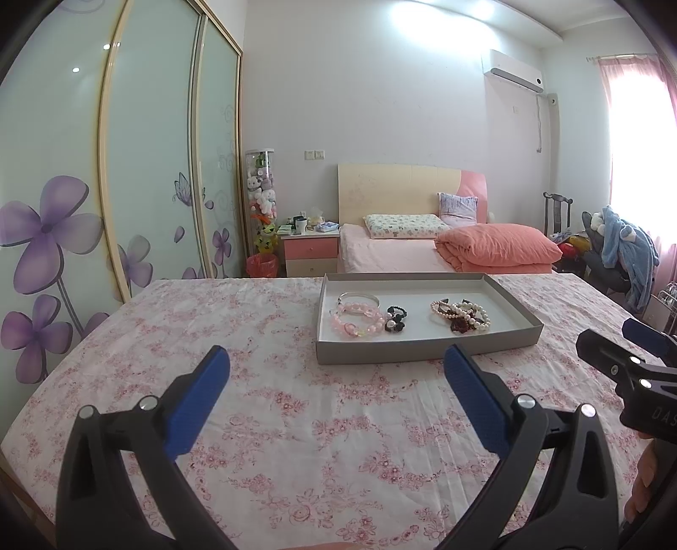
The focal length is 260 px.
Comparing the spot at (509, 234) with the spot at (527, 146), the object at greater depth is the spot at (527, 146).
From where the picture was taken, the spot at (384, 253) is about 1.6 m away.
The Euclidean distance from the spot at (527, 146) to the spot at (509, 234) measures 1.9 m.
Of the spot at (126, 359) and the spot at (520, 461), the one farther from the camera is the spot at (126, 359).
The camera sees the spot at (327, 209) at a depth of 2.3 m.
The distance of the spot at (346, 302) from the spot at (327, 209) is about 2.0 m.
From the viewpoint of this photo, the spot at (346, 302) is 0.4 m away.
